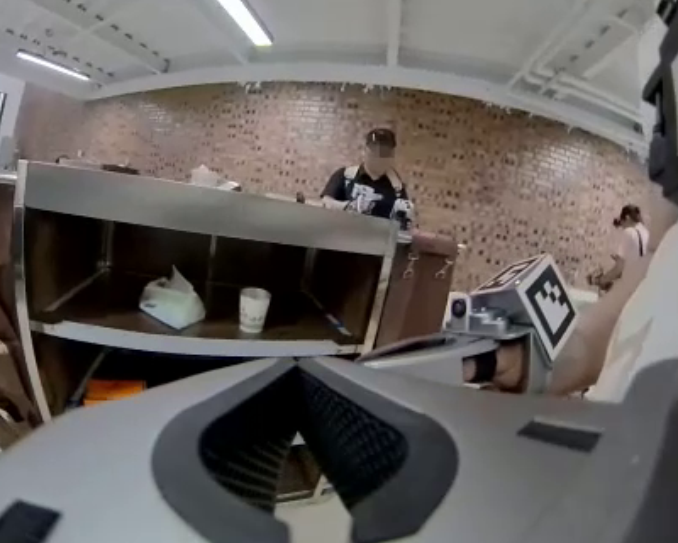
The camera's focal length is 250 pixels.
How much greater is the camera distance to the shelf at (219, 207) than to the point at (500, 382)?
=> 187mm
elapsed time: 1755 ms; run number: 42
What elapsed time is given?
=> 1755 ms
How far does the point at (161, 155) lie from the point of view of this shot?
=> 2339mm
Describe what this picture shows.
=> A gripper points toward a metal-edged shelving unit holding a cup and a whitish packet, with people working in a brick-walled room behind it.
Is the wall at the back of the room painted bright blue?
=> No, the back wall is made of brownish brick.
